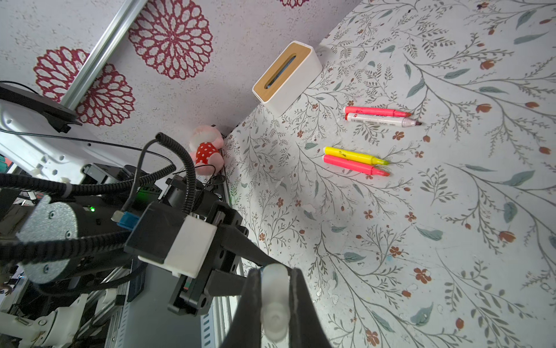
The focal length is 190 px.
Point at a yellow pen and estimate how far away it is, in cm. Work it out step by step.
Position in the image: (352, 157)
Edges: (324, 149), (388, 164)
Apparent size = sqrt((388 - 324)**2 + (164 - 149)**2) = 66 px
Physical size ~ 11.5 cm
Distance from the camera = focal length * physical size / apparent size = 190 * 11.5 / 66 = 33.1 cm
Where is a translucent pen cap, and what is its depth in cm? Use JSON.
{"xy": [274, 301], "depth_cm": 8.1}
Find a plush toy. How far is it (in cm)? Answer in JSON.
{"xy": [206, 154], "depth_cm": 59.5}
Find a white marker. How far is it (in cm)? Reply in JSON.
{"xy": [378, 119], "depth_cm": 34.9}
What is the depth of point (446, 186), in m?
0.262
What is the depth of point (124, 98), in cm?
58.1
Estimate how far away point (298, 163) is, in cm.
43.4
